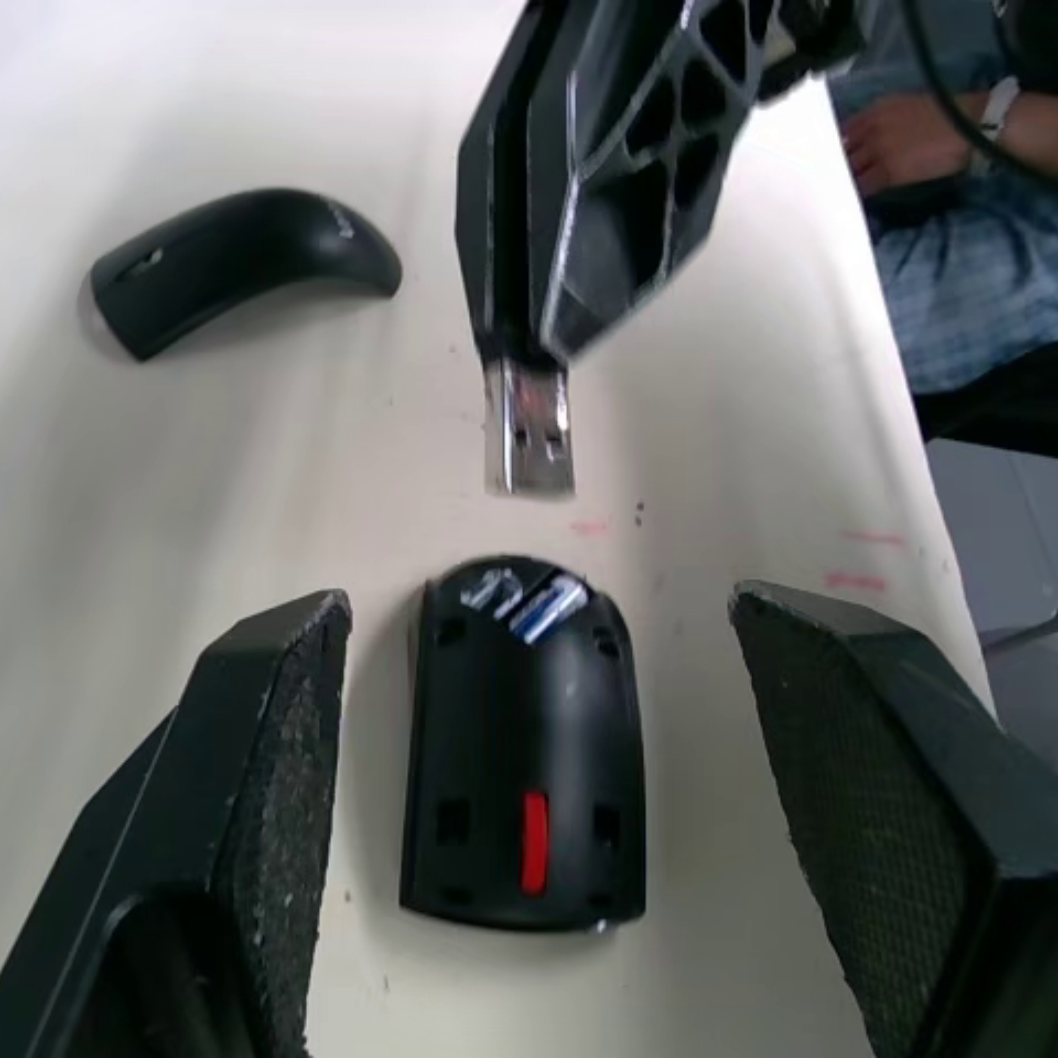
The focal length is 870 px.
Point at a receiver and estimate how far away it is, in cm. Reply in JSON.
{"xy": [527, 426], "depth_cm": 9.2}
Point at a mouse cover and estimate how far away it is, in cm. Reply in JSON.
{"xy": [245, 265], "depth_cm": 29.9}
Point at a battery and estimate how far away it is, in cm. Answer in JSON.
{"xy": [545, 611], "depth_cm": 22.5}
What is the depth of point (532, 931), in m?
0.189
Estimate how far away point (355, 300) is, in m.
0.324
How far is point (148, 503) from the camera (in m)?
0.262
